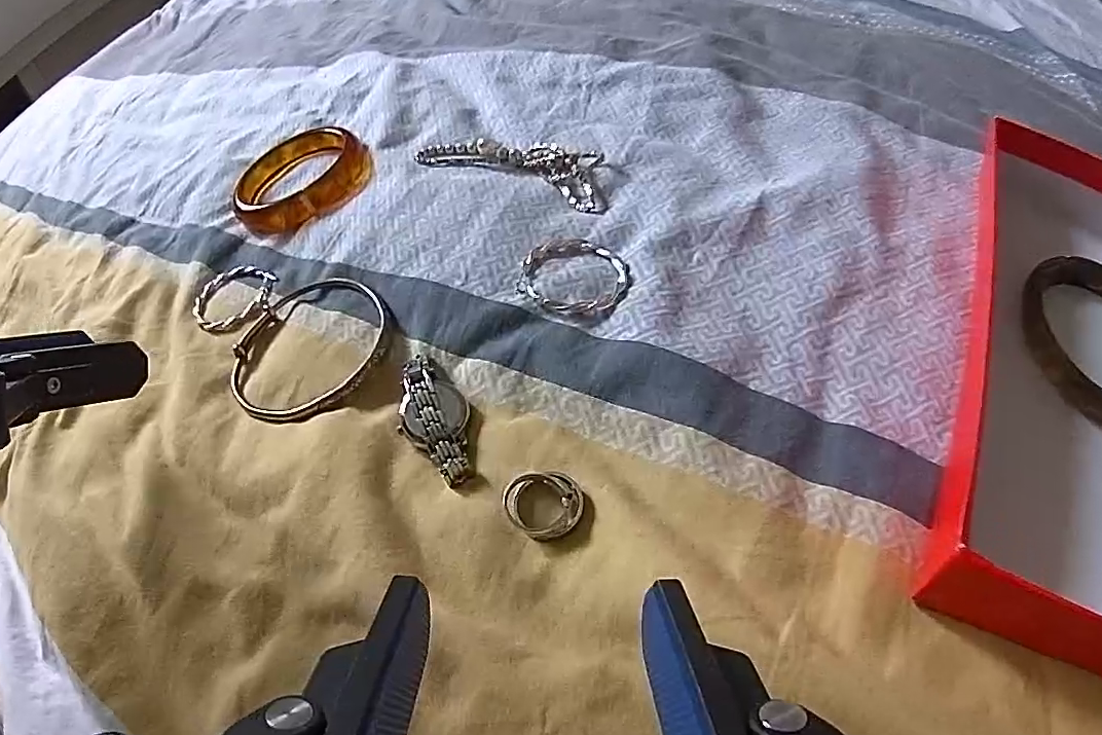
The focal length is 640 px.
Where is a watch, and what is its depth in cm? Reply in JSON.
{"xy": [432, 407], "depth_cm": 20.3}
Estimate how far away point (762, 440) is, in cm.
18.1
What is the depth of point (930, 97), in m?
0.263
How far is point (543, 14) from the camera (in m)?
0.367
